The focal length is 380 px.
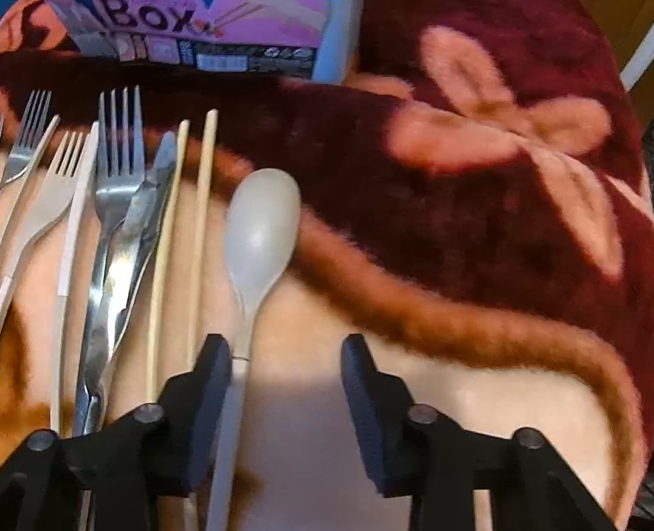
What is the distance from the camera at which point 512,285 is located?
0.142 meters

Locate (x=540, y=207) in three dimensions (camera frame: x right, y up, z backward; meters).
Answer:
(0.102, 0.026, -0.155)

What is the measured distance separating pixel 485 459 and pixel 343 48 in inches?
7.08

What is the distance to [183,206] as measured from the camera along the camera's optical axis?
0.474ft

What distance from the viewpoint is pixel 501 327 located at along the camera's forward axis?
13.6cm

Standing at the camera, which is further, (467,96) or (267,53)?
(467,96)

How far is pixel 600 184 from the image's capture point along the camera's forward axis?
164mm

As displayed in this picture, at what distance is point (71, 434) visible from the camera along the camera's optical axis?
0.110 metres

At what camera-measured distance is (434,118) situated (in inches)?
6.51

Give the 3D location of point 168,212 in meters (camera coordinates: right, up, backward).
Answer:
(-0.064, 0.021, -0.139)

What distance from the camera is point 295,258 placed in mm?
140

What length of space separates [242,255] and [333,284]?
0.116 ft

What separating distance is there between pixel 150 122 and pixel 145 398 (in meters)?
0.127

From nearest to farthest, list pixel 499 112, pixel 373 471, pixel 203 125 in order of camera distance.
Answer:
pixel 373 471
pixel 203 125
pixel 499 112

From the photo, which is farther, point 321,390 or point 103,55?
point 103,55

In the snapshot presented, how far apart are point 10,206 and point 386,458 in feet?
0.667

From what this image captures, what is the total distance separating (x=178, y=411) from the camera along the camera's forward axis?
0.258 feet

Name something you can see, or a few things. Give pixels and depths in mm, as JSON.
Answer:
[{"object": "plastic spoon", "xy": [261, 236], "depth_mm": 135}, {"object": "plush fleece blanket", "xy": [495, 205], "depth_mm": 153}, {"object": "flat white plastic knife", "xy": [75, 217], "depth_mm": 134}, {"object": "shiny steel knife", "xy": [145, 217], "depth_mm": 136}]
